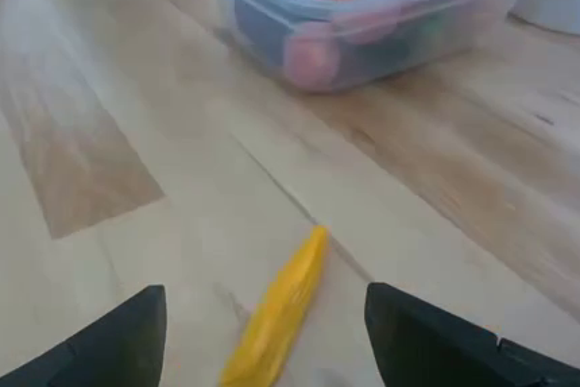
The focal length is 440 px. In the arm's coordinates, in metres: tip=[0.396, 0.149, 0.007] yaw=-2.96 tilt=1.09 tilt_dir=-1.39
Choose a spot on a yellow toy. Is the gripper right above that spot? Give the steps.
Yellow toy: at (255, 364)
Where the gripper would land: (263, 335)
Gap right in the picture ≈ -0.003 m
Gap up in the picture ≈ -0.009 m
Picture right, in the arm's axes = (cos(yaw), sin(yaw)) = (cos(-2.96), sin(-2.96)) = (-0.984, -0.181)
Picture up, in the arm's axes = (-sin(yaw), cos(yaw)) = (0.181, -0.984)
Move = gap right · picture right + gap up · picture up = -0.003 · (-0.984, -0.181) + (-0.009) · (0.181, -0.984) = (0.001, 0.009) m
New position = tip + move = (0.396, 0.149) + (0.001, 0.009) = (0.397, 0.158) m
Length of the move = √(0.001² + 0.009²) = 0.009 m
Lined up (within 0.02 m)? 0.009 < 0.02, so yes
